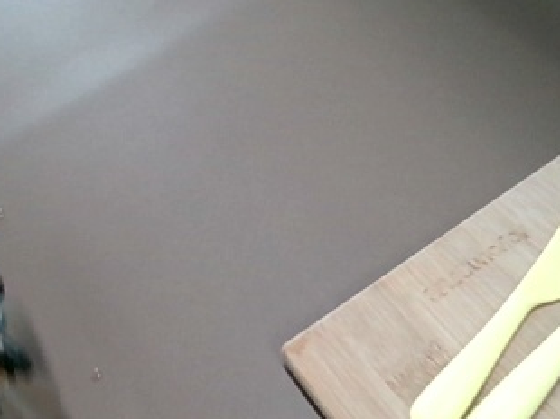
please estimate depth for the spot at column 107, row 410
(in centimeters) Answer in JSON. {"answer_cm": 40.9}
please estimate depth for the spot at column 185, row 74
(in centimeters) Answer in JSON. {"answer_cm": 55.6}
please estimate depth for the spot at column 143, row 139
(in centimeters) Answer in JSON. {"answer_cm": 52.6}
